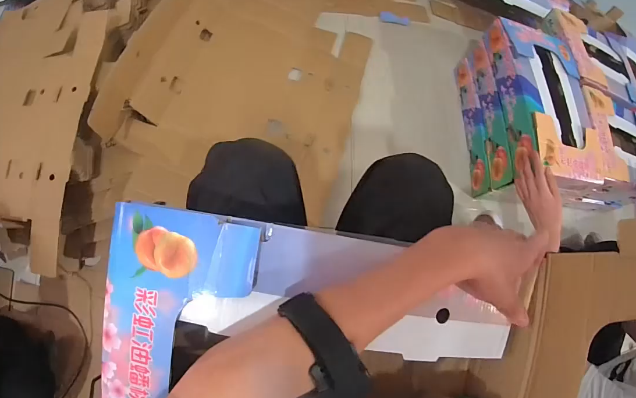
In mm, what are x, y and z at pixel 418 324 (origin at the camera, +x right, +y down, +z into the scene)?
(93, 108, 297)

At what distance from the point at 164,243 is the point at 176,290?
0.127 feet

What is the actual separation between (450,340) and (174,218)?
0.271 meters

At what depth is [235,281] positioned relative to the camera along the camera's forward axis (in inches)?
10.32

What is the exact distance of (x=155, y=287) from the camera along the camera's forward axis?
0.259 m

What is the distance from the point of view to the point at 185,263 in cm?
26.2

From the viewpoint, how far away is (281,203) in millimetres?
386

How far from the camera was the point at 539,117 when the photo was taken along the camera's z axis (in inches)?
24.84

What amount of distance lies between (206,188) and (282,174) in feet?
0.300

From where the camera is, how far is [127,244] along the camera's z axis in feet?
0.851

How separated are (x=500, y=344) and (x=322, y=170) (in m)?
0.564

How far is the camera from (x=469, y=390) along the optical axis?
35.7cm

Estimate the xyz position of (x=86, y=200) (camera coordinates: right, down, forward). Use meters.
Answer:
(-0.508, -0.006, 0.670)

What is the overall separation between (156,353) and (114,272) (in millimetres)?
77

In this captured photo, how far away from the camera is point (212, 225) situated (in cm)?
26.9

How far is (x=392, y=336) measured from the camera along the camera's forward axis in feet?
0.958

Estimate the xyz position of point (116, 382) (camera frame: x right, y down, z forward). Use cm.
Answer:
(-17.1, 16.0, 24.5)
